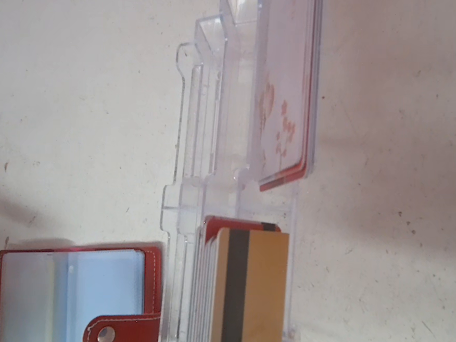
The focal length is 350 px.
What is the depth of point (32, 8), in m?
0.326
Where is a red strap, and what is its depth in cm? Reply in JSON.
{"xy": [136, 328], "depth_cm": 21.4}
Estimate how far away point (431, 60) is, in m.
0.197
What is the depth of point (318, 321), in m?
0.203
